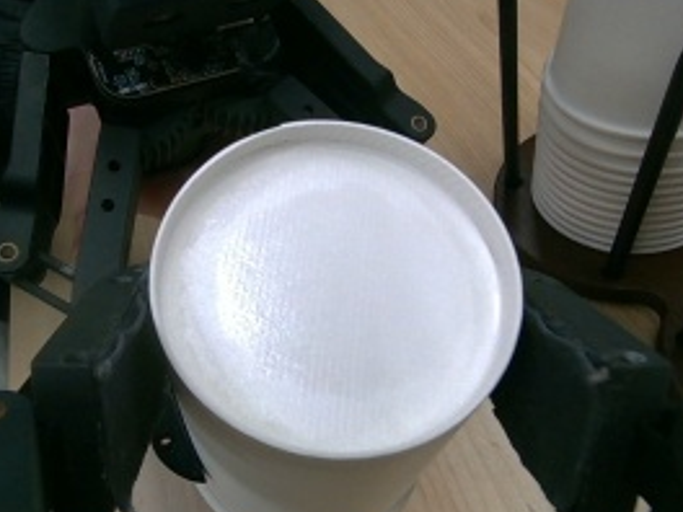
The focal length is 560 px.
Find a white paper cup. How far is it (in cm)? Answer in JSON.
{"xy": [335, 272], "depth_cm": 8.5}
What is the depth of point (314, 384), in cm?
7.8
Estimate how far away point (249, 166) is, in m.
0.09
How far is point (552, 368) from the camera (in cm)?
7.7
